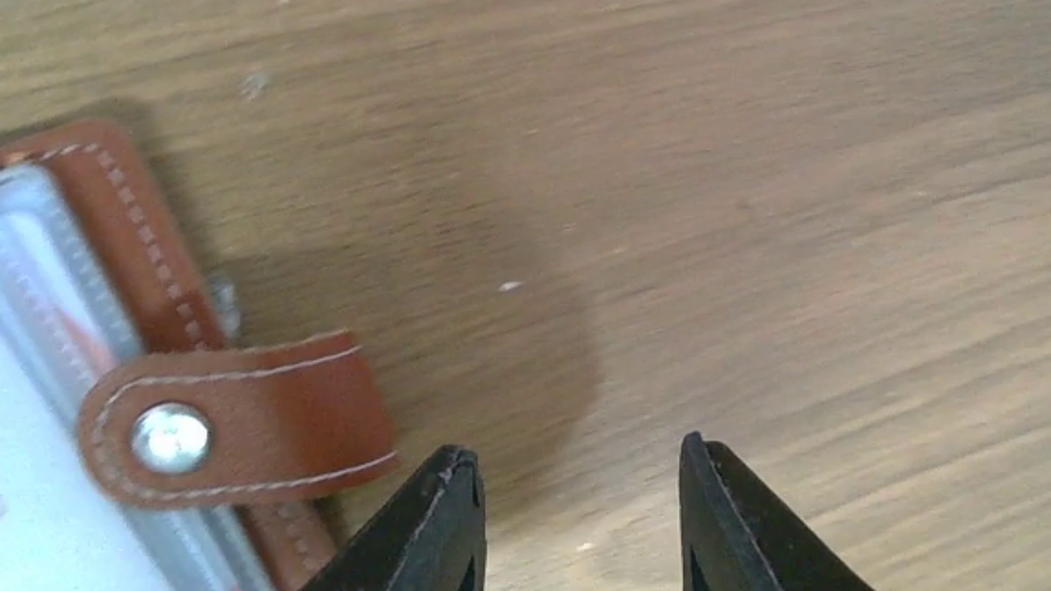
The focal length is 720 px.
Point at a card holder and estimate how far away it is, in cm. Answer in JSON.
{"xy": [290, 419], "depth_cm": 9.8}
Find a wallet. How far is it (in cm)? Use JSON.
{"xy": [163, 447], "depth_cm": 9.5}
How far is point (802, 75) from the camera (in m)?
0.125
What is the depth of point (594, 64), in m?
0.117
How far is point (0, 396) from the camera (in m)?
0.091
